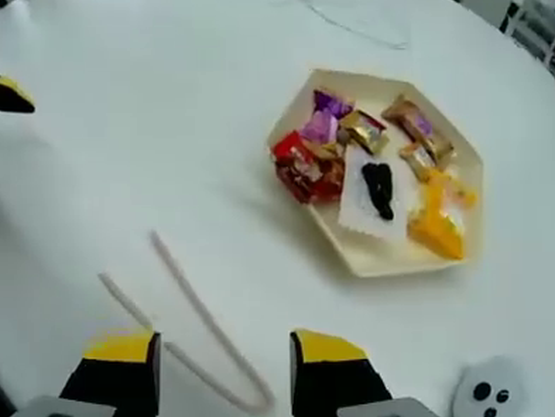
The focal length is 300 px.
range to the point at (247,79):
11.7 inches.
depth at the point at (226,257):
8.2 inches.
the point at (156,146) observed depth:
9.6 inches.
more distant of the point at (372,168) / the point at (98,359):
The point at (372,168).
real distance the point at (363,317) to the point at (226,257):
4.3 inches.
line length the point at (247,79) to the point at (156,146):
4.9 inches.
sensor-to-point at (363,317) distance:
7.9 inches.
distance from the point at (372,168) to the point at (98,359):
8.3 inches.
